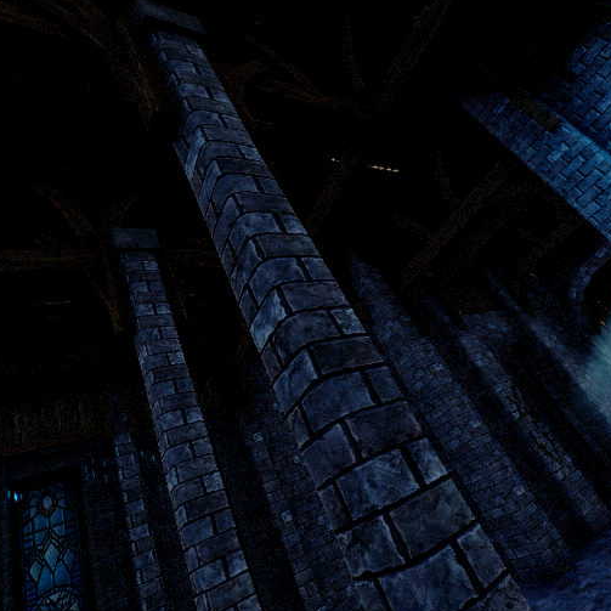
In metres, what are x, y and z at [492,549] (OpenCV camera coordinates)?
(0.80, 1.05, 1.70)

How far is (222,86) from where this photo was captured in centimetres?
382

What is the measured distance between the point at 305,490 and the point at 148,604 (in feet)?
13.1

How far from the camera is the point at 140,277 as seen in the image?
18.3 ft

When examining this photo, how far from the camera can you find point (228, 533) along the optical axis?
4.03 m

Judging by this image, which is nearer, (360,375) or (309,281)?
(360,375)

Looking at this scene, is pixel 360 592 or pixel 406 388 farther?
pixel 406 388

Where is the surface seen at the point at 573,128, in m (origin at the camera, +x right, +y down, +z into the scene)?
(4.48, -2.97, 6.66)

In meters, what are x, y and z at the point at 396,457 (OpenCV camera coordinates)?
(0.41, 0.69, 1.78)

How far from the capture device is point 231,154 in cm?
286

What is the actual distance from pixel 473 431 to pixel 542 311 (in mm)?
8230

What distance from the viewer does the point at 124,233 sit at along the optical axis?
587 cm

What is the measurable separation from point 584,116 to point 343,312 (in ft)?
23.3

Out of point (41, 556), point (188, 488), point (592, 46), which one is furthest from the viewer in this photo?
point (41, 556)

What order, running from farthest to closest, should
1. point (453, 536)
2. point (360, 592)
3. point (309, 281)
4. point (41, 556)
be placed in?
point (41, 556) > point (309, 281) > point (360, 592) > point (453, 536)

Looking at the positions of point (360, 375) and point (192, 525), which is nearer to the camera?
point (360, 375)

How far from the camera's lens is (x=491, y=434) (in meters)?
8.94

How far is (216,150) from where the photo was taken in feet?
9.31

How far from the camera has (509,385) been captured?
10.4m

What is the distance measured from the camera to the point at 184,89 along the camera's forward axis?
127 inches

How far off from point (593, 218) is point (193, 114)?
21.4 feet

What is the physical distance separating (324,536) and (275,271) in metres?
8.96

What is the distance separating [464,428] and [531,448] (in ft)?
6.88
